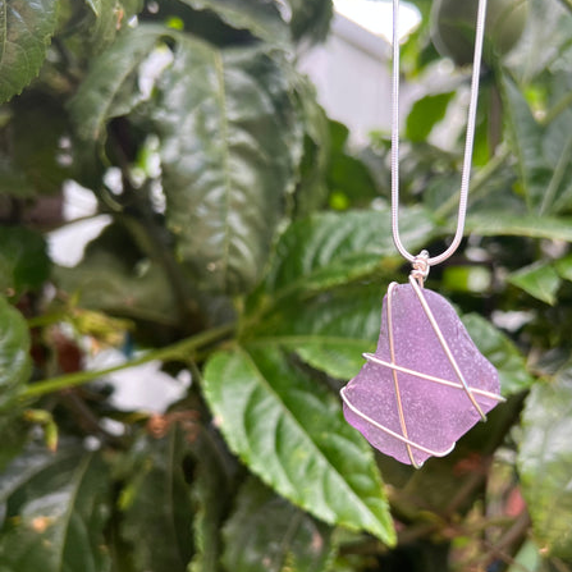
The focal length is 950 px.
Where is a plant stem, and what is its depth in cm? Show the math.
Location: (133, 362)
Endpoints: (21, 396), (233, 329)
Span in the image = √((233 − 21)² + (396 − 329)²) = 222 px
True span ≈ 5.1 cm
Distance = focal length × true span ÷ span in the image = 950 × 5.1 ÷ 222 = 21.8 cm
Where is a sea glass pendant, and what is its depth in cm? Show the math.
Location: (420, 379)
Endpoints: (410, 461), (430, 292)
Span in the image = √((430 − 410)² + (461 − 292)²) = 170 px
True span ≈ 2.5 cm
Distance = focal length × true span ÷ span in the image = 950 × 2.5 ÷ 170 = 14.0 cm
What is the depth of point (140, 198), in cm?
23.4
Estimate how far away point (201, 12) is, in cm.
21.7
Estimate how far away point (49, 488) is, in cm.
22.6
